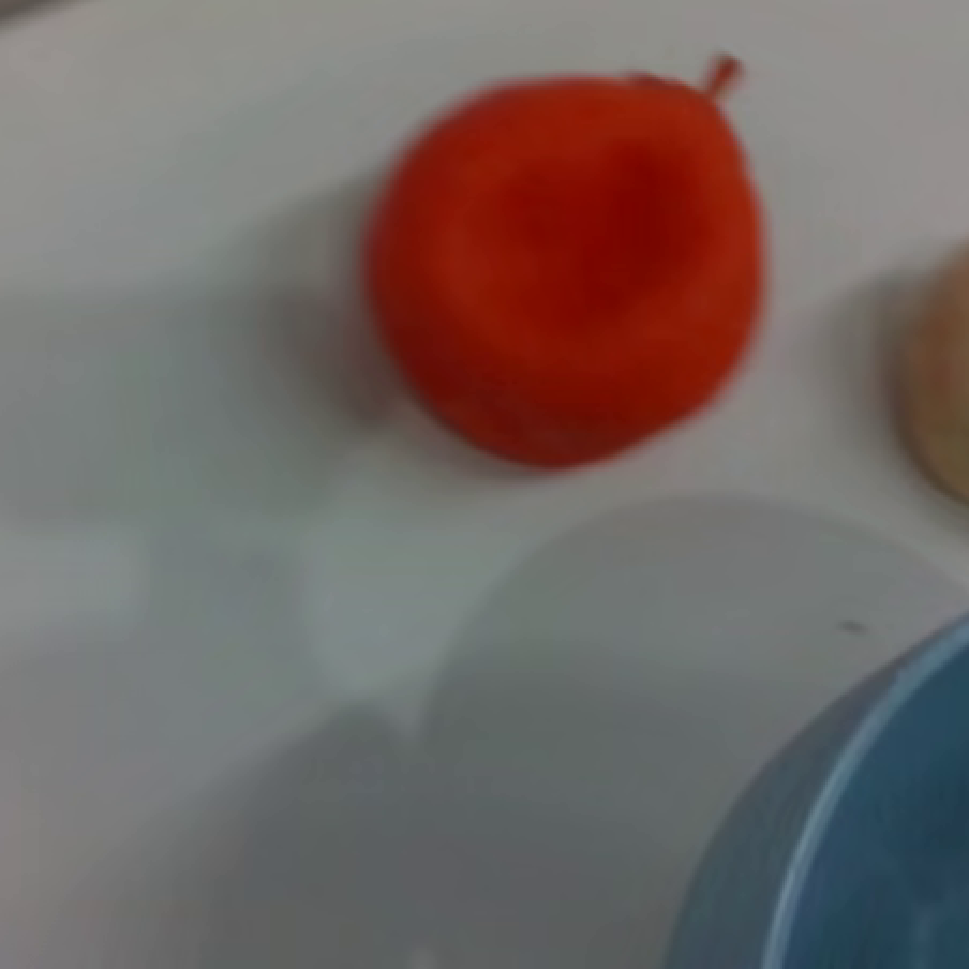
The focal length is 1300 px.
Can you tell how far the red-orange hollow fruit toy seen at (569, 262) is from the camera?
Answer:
0.255 meters.
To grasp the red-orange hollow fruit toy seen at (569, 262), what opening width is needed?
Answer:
0.078 meters.
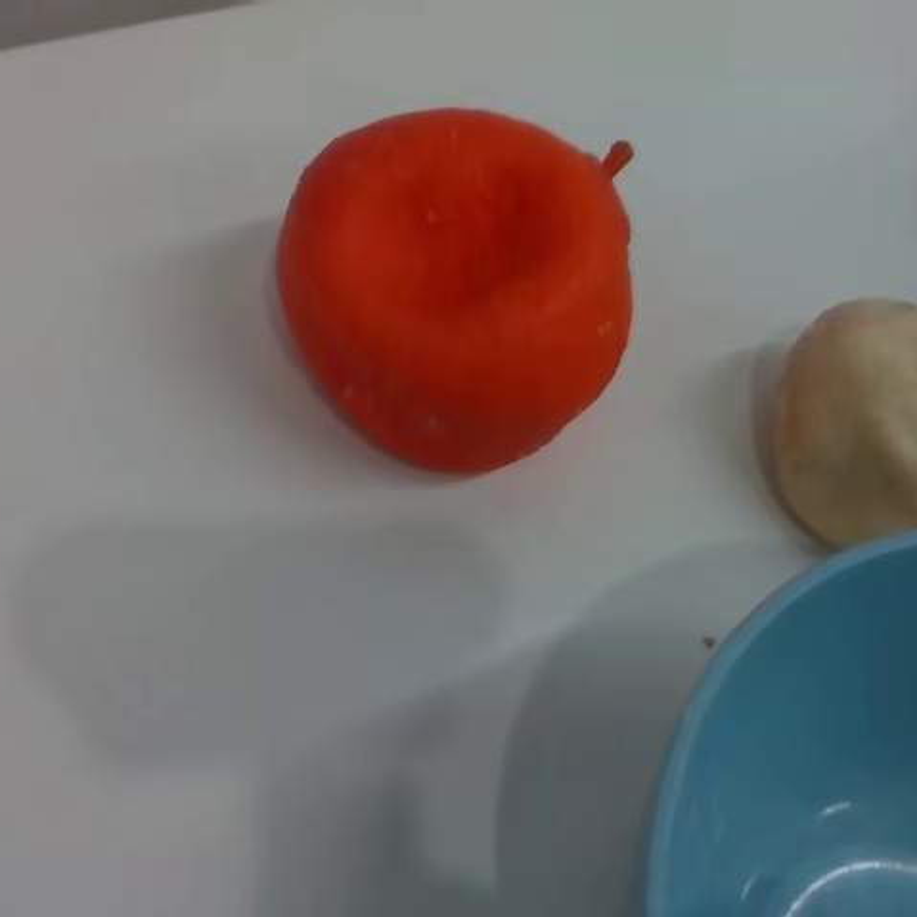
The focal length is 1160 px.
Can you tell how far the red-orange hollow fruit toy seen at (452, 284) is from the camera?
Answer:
0.248 meters.
